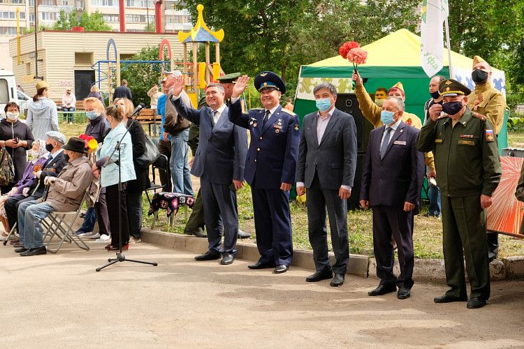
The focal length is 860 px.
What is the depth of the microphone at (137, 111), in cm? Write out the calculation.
Edges: (143, 103), (131, 118)
True size across the view ≈ 21.1 cm
Size in pixels = sqrt((143 - 131)^2 + (118 - 103)^2) = 19 px
Distance from the camera = focal length * true size / size in pixels = 860 * 21.1 / 19 = 955.1 cm
